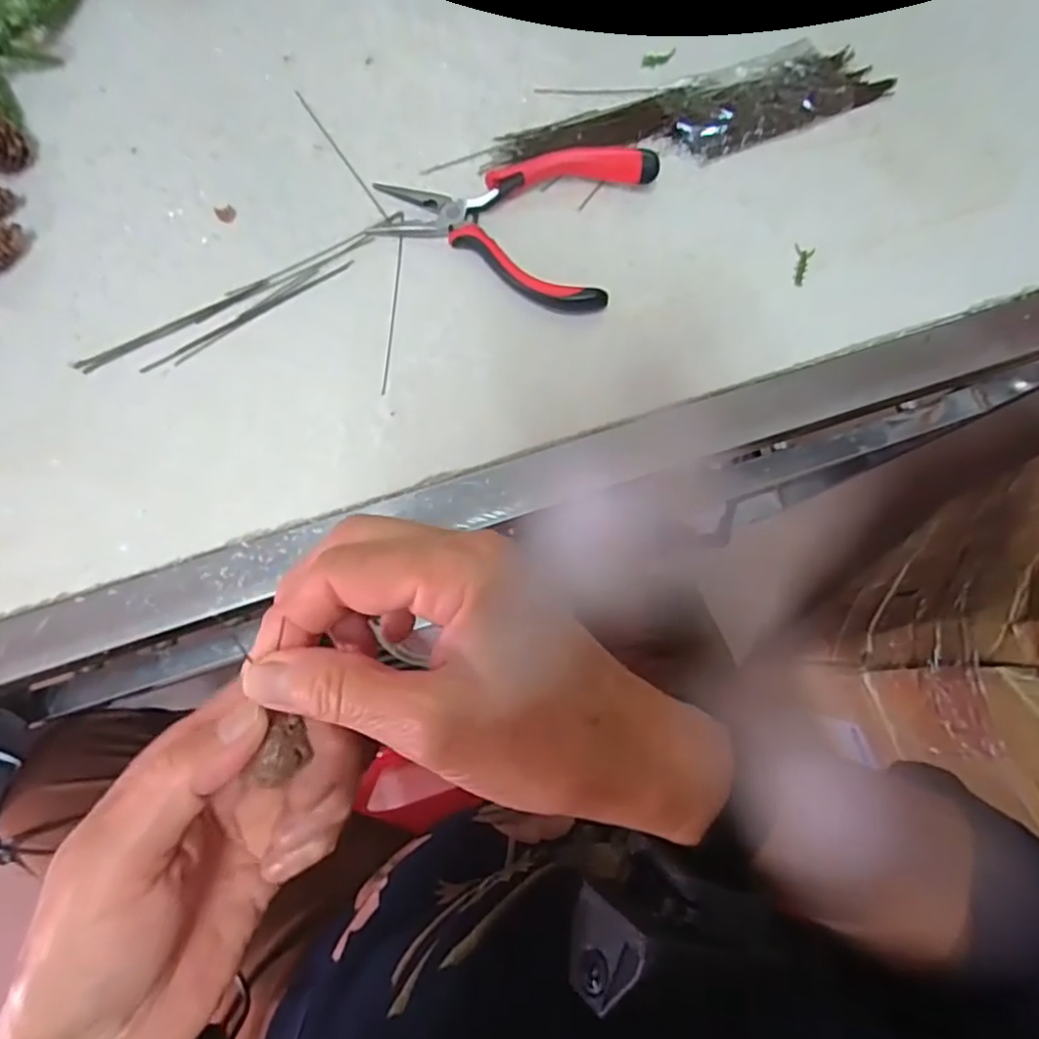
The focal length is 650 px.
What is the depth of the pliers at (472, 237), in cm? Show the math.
Opposite edges: (372, 185), (651, 183)
Actual span parallel to the image plane ≈ 14.2 cm
Apparent span = √((651 − 372)² + (185 − 183)²) = 279 px
Distance = focal length × actual span / apparent span = 650 × 14.2 / 279 = 33.1 cm
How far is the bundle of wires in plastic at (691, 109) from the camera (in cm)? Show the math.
Opposite edges: (494, 163), (852, 51)
Actual span parallel to the image plane ≈ 20.0 cm
Apparent span = √((852 − 494)² + (163 − 51)²) = 375 px
Distance = focal length × actual span / apparent span = 650 × 20.0 / 375 = 34.7 cm
